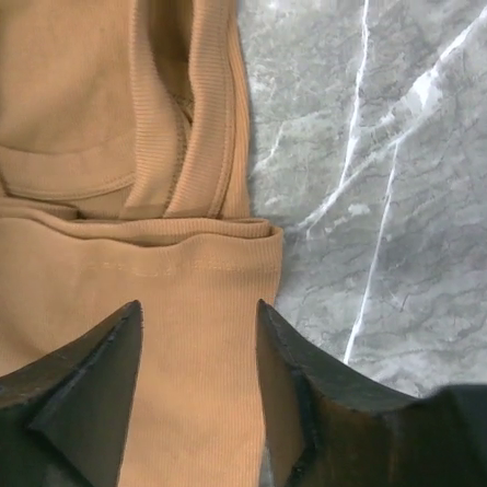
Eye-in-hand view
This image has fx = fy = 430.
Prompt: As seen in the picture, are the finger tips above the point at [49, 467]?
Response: Yes.

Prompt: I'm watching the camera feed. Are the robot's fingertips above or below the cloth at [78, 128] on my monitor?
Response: Below.

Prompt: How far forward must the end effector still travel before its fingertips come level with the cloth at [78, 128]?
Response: 10.5 centimetres.

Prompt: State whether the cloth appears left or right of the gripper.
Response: Left.

